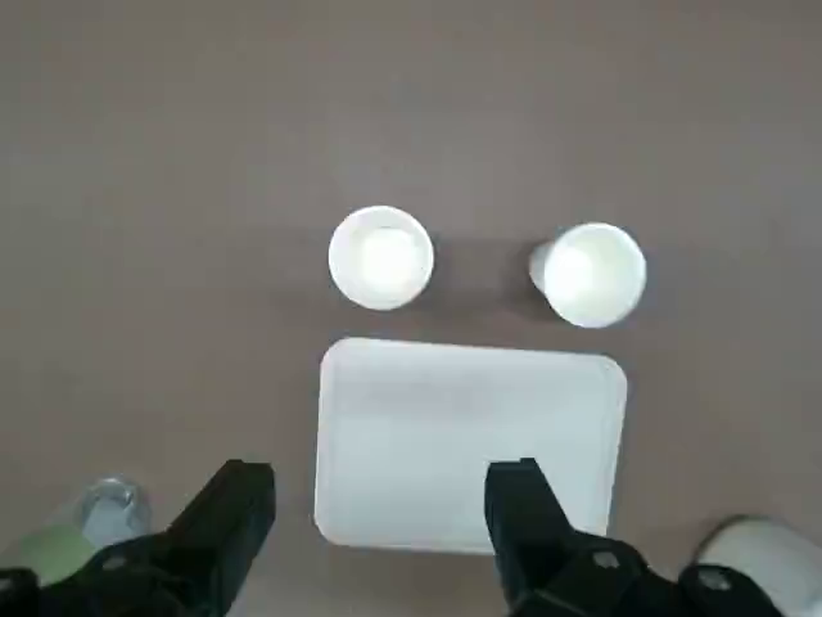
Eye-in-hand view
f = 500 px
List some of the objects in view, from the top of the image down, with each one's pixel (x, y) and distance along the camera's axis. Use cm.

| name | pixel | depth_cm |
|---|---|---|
| white cup | [380, 257] | 43.9 |
| white cup | [594, 274] | 42.8 |
| white rectangular tray | [410, 432] | 50.4 |
| clear plastic bottle | [111, 510] | 48.5 |
| white cylindrical container | [787, 566] | 44.6 |

